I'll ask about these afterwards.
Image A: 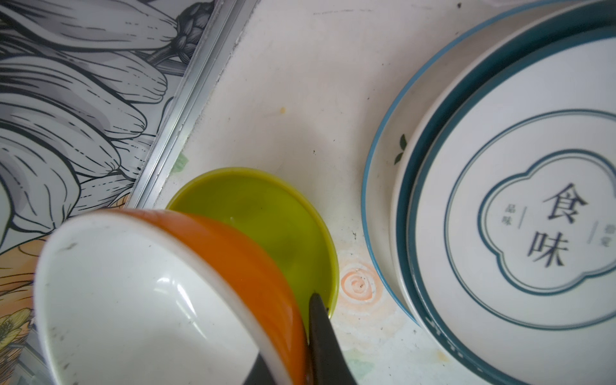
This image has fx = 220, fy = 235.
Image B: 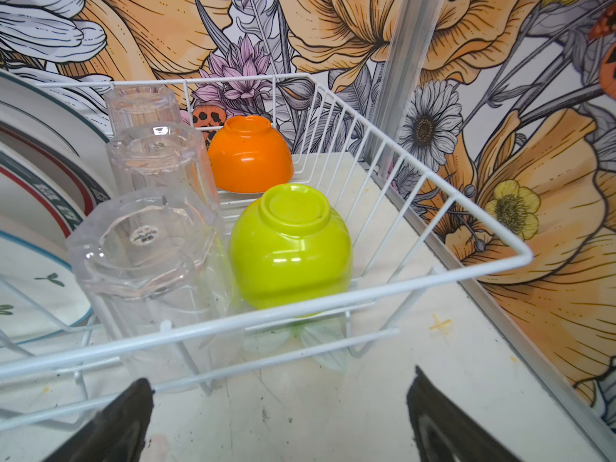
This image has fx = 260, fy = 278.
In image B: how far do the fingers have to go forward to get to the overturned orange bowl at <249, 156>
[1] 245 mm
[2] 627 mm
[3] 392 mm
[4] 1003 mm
[1]
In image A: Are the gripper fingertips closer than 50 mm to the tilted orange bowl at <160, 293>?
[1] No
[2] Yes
[1]
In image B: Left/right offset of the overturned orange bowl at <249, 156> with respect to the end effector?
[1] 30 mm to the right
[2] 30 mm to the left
[2]
